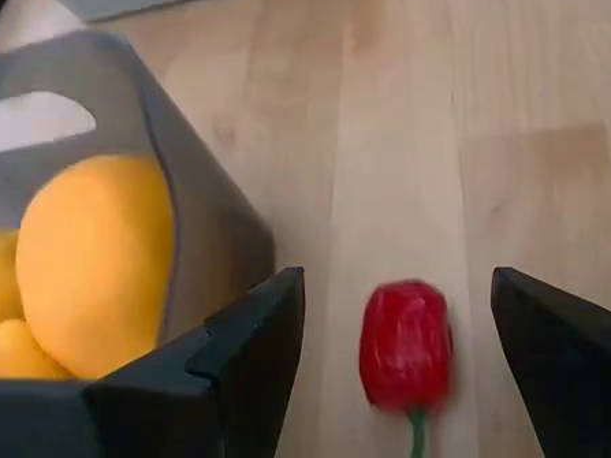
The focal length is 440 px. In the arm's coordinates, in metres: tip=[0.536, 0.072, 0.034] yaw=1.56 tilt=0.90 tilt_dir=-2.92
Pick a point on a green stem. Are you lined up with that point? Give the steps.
Green stem: pixel (418, 412)
Where the gripper would land if lowered vertically: (411, 305)
Error right in the image: about -0.002 m
Error up in the image: about -0.025 m
Image right, in the arm's axes = (cos(yaw), sin(yaw)) = (cos(1.56), sin(1.56)) = (0.011, 1.000)
Image up, in the arm's axes = (-sin(yaw), cos(yaw)) = (-1.000, 0.011)
Move = error right * image right + error up * image up = -0.002 * (0.011, 1.000) + (-0.025) * (-1.000, 0.011) = (0.025, -0.002) m
Target = tip + move = (0.536, 0.072) + (0.025, -0.002) = (0.561, 0.070) m
Length of the move = sqrt(0.025^2 + (-0.002)^2) = 0.025 m
Lined up (within 0.02 m)? 0.025 >= 0.02, so no
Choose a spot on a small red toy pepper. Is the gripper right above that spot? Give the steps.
Small red toy pepper: pixel (406, 343)
Where the gripper would land if lowered vertically: (411, 305)
Error right in the image: about -0.002 m
Error up in the image: about -0.011 m
Image right, in the arm's axes = (cos(yaw), sin(yaw)) = (cos(1.56), sin(1.56)) = (0.011, 1.000)
Image up, in the arm's axes = (-sin(yaw), cos(yaw)) = (-1.000, 0.011)
Move = error right * image right + error up * image up = -0.002 * (0.011, 1.000) + (-0.011) * (-1.000, 0.011) = (0.011, -0.002) m
Target = tip + move = (0.536, 0.072) + (0.011, -0.002) = (0.547, 0.070) m
Length of the move = sqrt(0.011^2 + (-0.002)^2) = 0.011 m
Lined up (within 0.02 m)? 0.011 < 0.02, so yes
